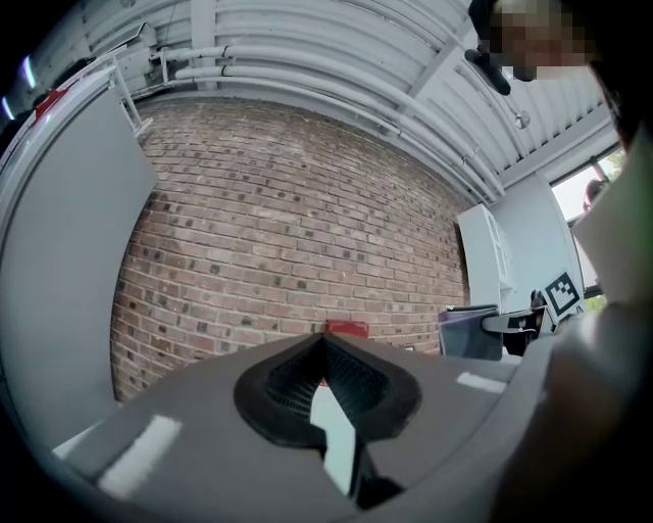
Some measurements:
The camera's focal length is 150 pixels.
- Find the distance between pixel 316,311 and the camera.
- 25.1 inches
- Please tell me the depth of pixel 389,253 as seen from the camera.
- 33.2 inches
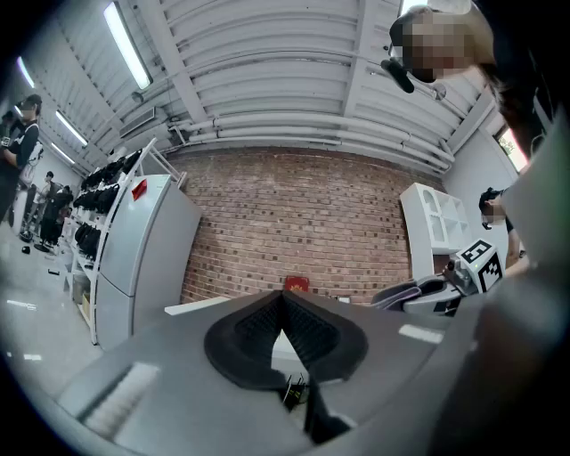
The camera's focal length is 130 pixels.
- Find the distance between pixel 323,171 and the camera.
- 58.1 inches
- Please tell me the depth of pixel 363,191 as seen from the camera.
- 53.6 inches
